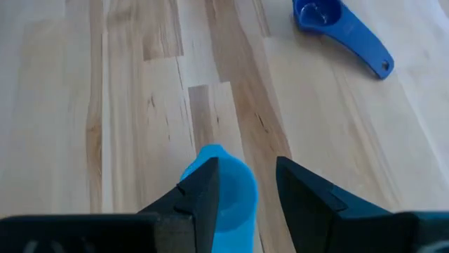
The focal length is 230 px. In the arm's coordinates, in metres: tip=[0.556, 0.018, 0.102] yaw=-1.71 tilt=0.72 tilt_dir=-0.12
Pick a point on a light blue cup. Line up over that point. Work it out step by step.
Light blue cup: at (239, 194)
Spot straight below the gripper: (242, 185)
Error right in the picture ≈ -0.002 m
Error up in the picture ≈ -0.006 m
Picture right, in the arm's axes = (cos(yaw), sin(yaw)) = (cos(-1.71), sin(-1.71)) = (-0.139, -0.990)
Picture up, in the arm's axes = (-sin(yaw), cos(yaw)) = (0.990, -0.139)
Move = error right × picture right + error up × picture up = -0.002 × (-0.139, -0.990) + (-0.006) × (0.990, -0.139) = (-0.006, 0.003) m
New position = tip + move = (0.556, 0.018) + (-0.006, 0.003) = (0.550, 0.021) m
Length of the move = √((-0.006)² + 0.003²) = 0.007 m
Lined up to begin with (within 0.02 m)? 0.007 < 0.02, so yes
